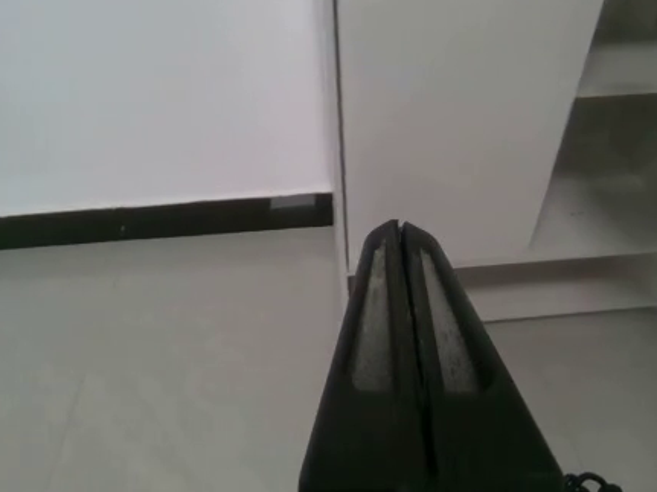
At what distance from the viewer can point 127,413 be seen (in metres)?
0.55

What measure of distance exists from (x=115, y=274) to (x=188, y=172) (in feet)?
0.56

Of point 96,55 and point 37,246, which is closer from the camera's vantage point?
point 96,55

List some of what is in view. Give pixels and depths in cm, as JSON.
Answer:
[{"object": "cabinet", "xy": [467, 118], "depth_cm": 41.0}]

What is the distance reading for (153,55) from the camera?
579 millimetres

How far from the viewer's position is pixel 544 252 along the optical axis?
529 millimetres

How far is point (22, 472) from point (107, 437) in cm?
8.2

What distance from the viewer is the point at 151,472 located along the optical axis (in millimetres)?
496

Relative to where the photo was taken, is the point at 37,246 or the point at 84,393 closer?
the point at 84,393

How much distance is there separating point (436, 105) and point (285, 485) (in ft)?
1.24

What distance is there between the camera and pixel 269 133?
0.64 metres

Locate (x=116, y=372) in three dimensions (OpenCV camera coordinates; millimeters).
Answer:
(-243, 146, 582)

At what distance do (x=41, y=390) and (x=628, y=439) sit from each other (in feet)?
2.10

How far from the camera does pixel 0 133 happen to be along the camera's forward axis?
62.7 centimetres

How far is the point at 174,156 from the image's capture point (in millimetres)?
656

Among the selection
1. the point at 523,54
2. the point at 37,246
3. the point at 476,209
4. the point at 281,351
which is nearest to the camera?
the point at 523,54

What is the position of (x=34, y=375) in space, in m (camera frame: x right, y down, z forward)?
(-0.338, 0.150, 0.587)

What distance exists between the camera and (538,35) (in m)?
0.37
